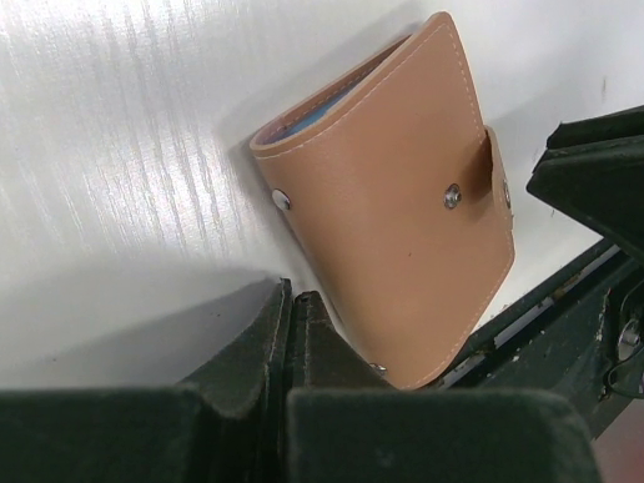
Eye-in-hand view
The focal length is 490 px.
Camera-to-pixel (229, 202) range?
about 0.13 m
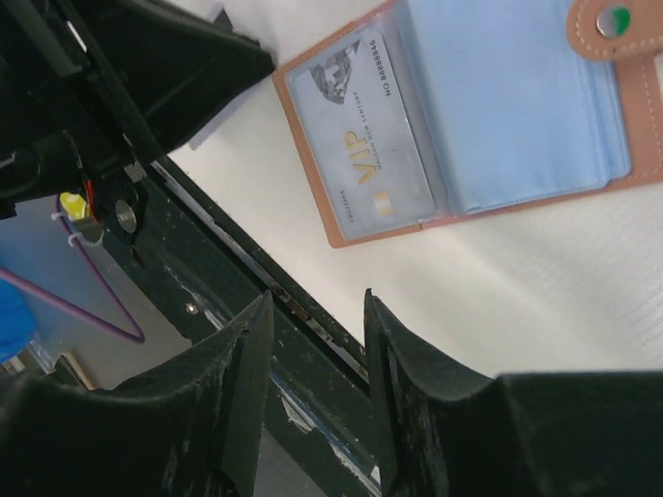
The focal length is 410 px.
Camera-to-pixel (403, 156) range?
about 0.19 m
